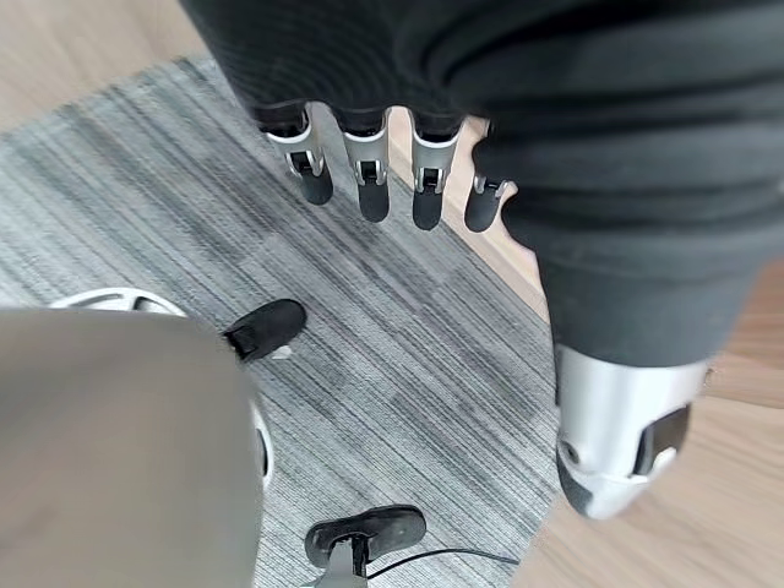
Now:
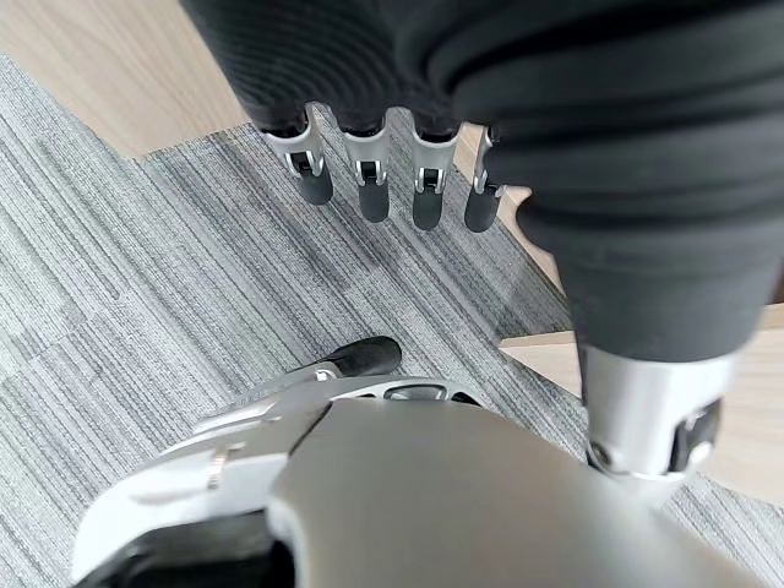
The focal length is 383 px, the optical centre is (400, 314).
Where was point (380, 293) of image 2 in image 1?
[278, 259]
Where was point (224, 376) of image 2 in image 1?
hidden
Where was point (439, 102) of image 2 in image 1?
on the gripper
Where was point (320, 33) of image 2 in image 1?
on the gripper
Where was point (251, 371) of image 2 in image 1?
hidden
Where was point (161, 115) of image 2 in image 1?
out of view
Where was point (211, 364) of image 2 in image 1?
hidden
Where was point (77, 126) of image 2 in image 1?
out of view
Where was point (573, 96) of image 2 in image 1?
on the gripper
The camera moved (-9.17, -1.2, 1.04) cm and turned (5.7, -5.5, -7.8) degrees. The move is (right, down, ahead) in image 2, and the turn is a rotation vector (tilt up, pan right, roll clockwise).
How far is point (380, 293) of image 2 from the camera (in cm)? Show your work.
Match in image 1: (278, 259)
Lens distortion: small
With the camera's turn undone = (278, 259) rotated by (-5.7, 5.5, 7.8) degrees = (324, 285)
Parallax in x = 324 − 380 = -56 px
Pixels from centre = 324 − 400 = -76 px
Depth = (focal length × move right − pixels from centre × move ahead) / parallax = (383 × (-9.17) − (-76) × 1.04) / (-56) = (-3512.11 − (-79.04)) / (-56) = -3433.07 / (-56) = 61.3 cm
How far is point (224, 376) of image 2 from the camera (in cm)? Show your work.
Match in image 1: hidden, so can't triangulate
Depth ≈ 57.7 cm
